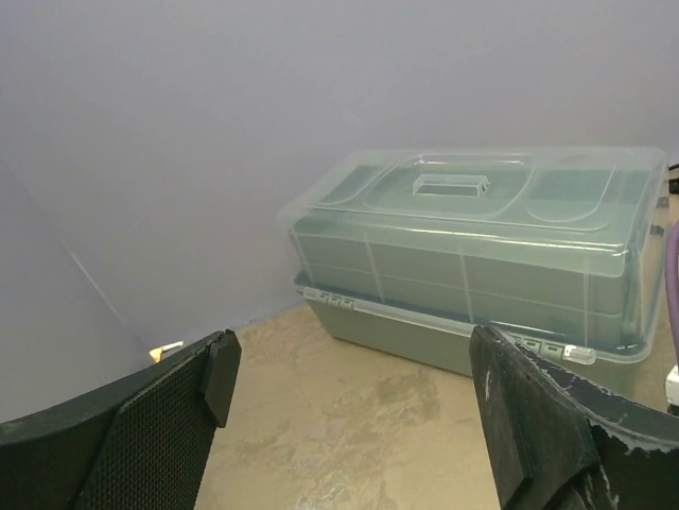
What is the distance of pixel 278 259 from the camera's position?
0.757 metres

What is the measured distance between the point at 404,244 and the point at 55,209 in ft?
1.668

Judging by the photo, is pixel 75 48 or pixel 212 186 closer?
pixel 75 48

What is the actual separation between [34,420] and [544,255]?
363 mm

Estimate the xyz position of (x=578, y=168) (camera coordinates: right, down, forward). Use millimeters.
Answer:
(238, -86, 432)

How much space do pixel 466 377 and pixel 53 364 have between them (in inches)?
19.68

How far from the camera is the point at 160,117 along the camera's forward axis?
0.628 meters

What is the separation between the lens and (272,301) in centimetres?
79.4

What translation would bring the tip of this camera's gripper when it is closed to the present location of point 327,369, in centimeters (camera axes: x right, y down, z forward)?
(-2.1, 13.1, 47.9)

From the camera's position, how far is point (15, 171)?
639mm

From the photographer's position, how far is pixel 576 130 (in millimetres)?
714

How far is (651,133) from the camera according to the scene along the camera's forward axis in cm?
73.6

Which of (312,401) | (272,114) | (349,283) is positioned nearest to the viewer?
(349,283)

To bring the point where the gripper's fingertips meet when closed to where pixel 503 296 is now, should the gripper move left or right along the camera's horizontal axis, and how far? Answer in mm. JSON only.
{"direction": "right", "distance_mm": 148}

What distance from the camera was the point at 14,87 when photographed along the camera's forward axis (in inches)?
23.29

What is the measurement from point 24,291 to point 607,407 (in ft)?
2.157

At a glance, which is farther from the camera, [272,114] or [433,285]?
[272,114]

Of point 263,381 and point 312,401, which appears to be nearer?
point 312,401

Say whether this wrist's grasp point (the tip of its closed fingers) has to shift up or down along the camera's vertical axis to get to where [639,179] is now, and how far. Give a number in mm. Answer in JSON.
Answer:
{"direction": "up", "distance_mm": 95}

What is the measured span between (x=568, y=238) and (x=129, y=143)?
1.846 ft

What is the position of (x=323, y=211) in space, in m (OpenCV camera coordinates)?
(-0.018, -0.050, 0.541)

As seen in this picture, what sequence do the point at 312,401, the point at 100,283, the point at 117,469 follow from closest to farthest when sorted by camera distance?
the point at 117,469
the point at 312,401
the point at 100,283

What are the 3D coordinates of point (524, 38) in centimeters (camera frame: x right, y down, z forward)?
(26.8, -31.2, 63.5)

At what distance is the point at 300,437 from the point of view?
54.9cm

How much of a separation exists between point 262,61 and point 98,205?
1.014 ft

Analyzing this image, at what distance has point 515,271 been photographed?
1.280 feet

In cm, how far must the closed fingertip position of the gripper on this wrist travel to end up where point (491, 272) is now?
29.2
